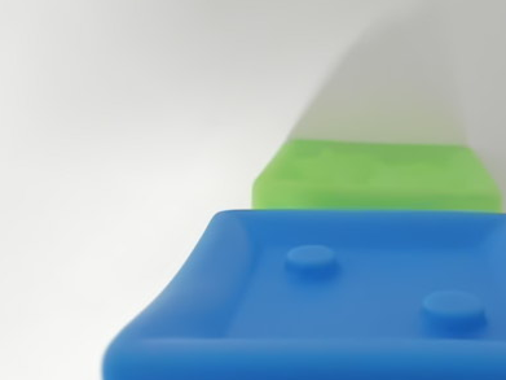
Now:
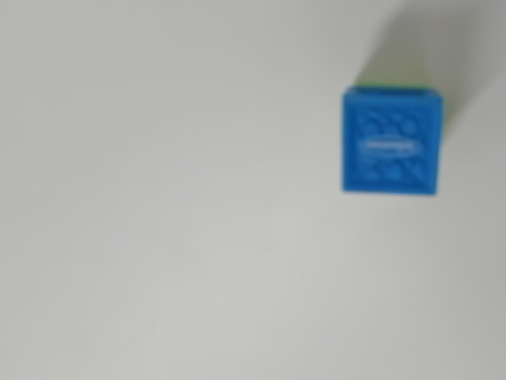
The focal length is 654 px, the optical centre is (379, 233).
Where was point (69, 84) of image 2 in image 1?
out of view
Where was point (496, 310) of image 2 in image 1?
out of view
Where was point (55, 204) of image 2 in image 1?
out of view
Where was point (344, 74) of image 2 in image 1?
[262, 121]
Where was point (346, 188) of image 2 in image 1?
out of view
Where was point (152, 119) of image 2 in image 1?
out of view
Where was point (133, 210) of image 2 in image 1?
out of view
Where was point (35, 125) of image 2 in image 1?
out of view
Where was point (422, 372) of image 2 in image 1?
out of view
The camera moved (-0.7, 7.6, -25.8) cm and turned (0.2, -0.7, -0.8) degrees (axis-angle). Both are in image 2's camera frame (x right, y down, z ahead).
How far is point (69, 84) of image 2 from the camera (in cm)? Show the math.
Same point in image 1: out of view, so can't triangulate
Depth by eye ≈ 44.8 cm
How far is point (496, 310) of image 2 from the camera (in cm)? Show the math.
Same point in image 1: out of view, so can't triangulate
Depth by eye ≈ 49.5 cm
